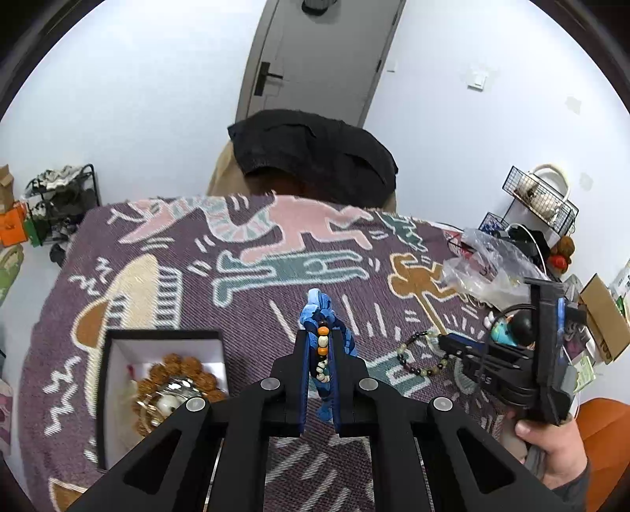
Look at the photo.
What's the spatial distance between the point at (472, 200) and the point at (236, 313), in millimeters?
1015 mm
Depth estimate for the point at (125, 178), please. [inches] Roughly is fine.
46 in
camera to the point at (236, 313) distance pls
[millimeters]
255 mm
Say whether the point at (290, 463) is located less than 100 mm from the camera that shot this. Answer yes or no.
No
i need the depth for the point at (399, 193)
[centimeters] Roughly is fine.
126 cm
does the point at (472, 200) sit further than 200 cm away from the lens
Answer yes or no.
No
